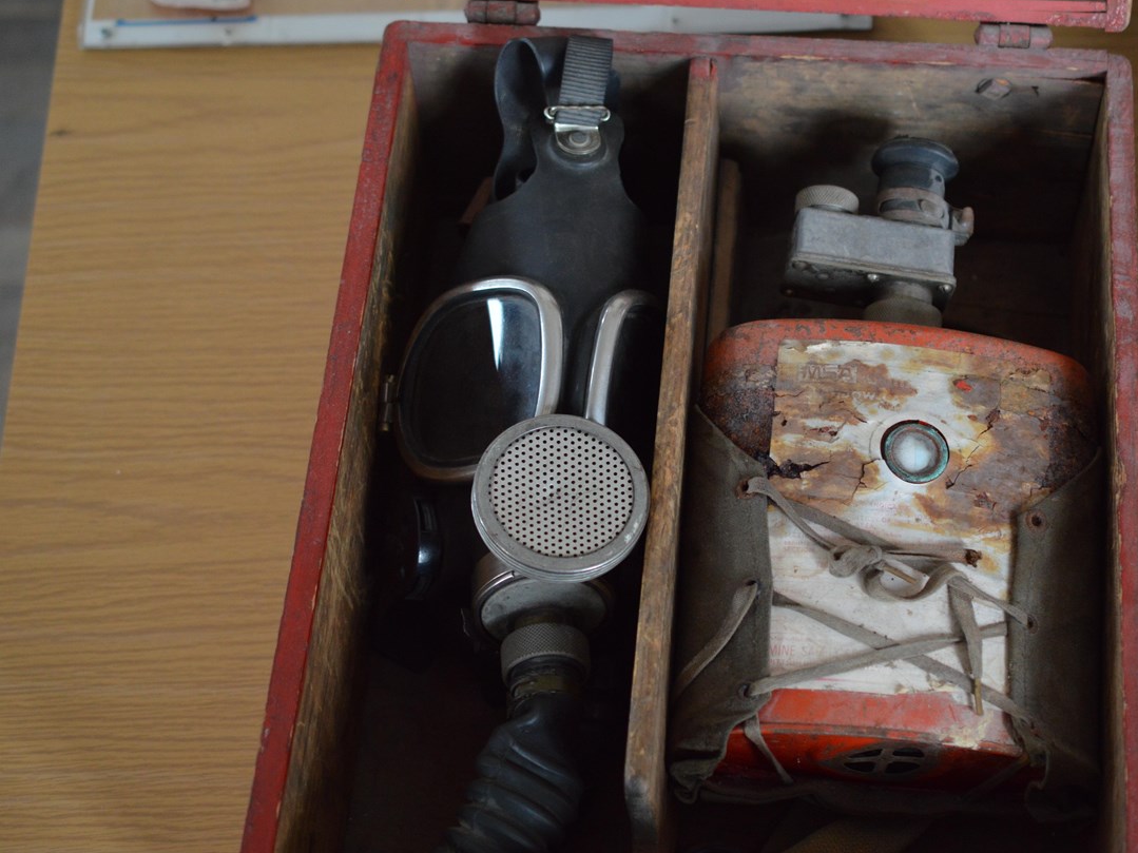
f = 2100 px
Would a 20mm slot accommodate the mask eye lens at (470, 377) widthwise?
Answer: No.
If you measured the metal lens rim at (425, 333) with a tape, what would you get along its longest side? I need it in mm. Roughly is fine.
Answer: 90mm.
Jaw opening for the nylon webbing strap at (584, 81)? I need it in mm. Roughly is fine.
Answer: 19mm.
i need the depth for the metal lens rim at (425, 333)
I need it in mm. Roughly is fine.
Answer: 864mm.
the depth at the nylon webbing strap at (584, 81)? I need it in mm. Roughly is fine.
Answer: 862mm.
